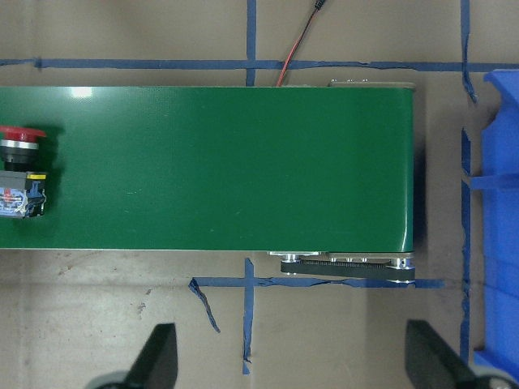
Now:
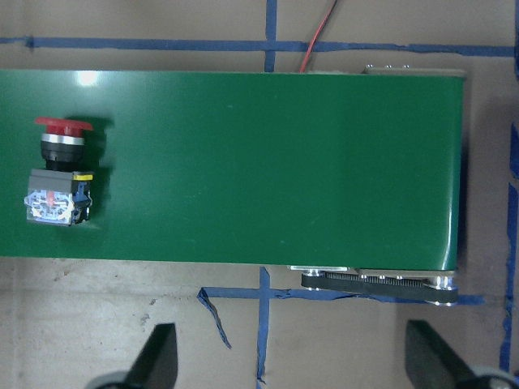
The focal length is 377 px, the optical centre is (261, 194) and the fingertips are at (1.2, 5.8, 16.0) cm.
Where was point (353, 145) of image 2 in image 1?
[318, 146]
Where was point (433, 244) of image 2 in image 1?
[392, 229]
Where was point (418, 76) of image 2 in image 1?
[373, 88]
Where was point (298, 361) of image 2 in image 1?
[281, 343]
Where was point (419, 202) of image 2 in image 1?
[379, 193]
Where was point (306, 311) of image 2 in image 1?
[287, 297]
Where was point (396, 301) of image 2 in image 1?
[366, 286]
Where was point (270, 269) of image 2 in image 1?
[253, 260]
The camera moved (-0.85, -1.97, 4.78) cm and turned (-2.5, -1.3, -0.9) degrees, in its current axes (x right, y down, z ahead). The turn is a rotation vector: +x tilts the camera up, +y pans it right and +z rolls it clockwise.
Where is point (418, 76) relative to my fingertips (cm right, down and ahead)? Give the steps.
Same point in image 1: (373, 88)
Lens distortion: small
Without the rotation = (373, 88) rotated by (2.5, 1.3, 0.9) degrees = (386, 71)
Shift in x = 386 - 418 = -32 px
Pixels from centre = 386 - 261 = 125 px
Depth = (focal length · move right - pixels from centre · move ahead) / shift = (377 · (-0.85) - 125 · 4.78) / (-32) = (-320.45 - 597.5) / (-32) = -917.95 / (-32) = 28.7 cm
Right of the camera = (x - centre x) · depth / focal length = (418 - 261) · 28.7 / 377 = 12.0 cm
Down from the camera = (y - centre y) · depth / focal length = (76 - 194) · 28.7 / 377 = -9.0 cm
Offset = (right, down, depth) - fingertips = (12.0, -9.0, 28.7) - (1.2, 5.8, 16.0) = (10.8, -14.8, 12.7) cm
Would the fingertips close on that exact spot? no
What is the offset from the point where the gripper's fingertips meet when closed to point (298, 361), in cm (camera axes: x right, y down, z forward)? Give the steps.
Same point in image 1: (281, 343)
Lens distortion: small
Without the rotation = (281, 343) rotated by (2.5, 1.3, 0.9) degrees = (287, 325)
Shift in y = 325 - 361 = -36 px
Pixels from centre = 325 - 194 = 131 px
Depth = (focal length · move down - pixels from centre · move ahead) / shift = (377 · (-1.97) - 131 · 4.78) / (-36) = (-742.69 - 626.18) / (-36) = -1368.87 / (-36) = 38.0 cm
Right of the camera = (x - centre x) · depth / focal length = (298 - 261) · 38.0 / 377 = 3.7 cm
Down from the camera = (y - centre y) · depth / focal length = (361 - 194) · 38.0 / 377 = 16.8 cm
Offset = (right, down, depth) - fingertips = (3.7, 16.8, 38.0) - (1.2, 5.8, 16.0) = (2.5, 11.0, 22.0) cm
Would the fingertips close on that exact spot? no
